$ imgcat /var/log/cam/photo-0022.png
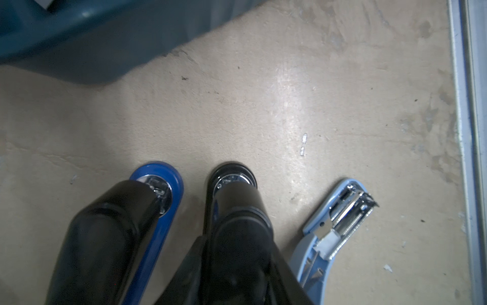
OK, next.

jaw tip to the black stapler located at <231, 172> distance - 4 cm
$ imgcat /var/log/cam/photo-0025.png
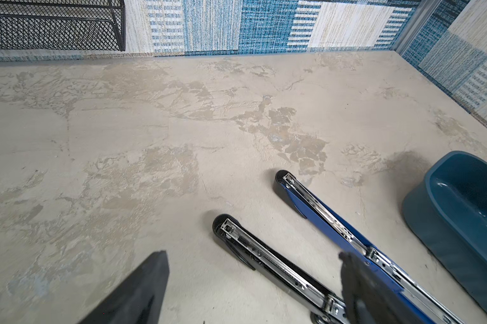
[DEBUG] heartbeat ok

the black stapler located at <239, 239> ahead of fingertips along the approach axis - 11 cm
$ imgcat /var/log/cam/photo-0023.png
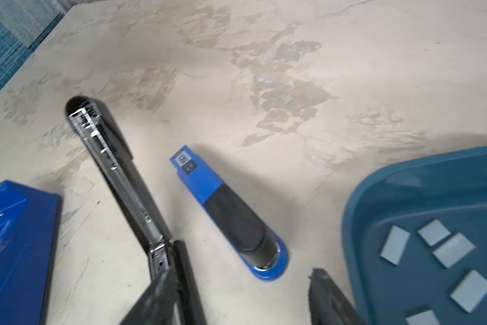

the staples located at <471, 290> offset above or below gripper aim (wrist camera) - Down by 8 cm
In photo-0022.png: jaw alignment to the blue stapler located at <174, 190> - Left by 4 cm and up by 1 cm
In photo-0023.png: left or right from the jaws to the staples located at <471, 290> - Right
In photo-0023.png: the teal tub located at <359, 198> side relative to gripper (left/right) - Right
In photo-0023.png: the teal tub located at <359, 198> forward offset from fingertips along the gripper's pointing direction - 8 cm
